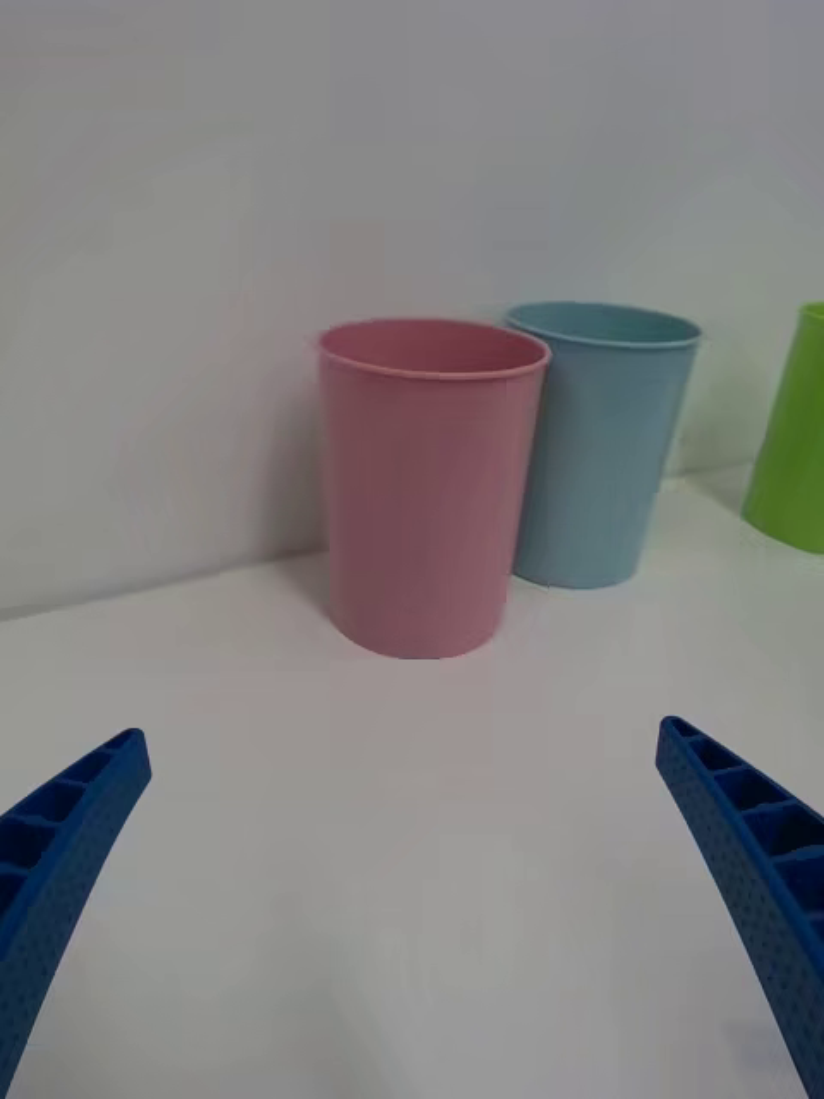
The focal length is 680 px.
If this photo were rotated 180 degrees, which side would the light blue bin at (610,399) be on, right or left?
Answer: left
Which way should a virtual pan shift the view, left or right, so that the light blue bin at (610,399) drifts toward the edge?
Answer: left
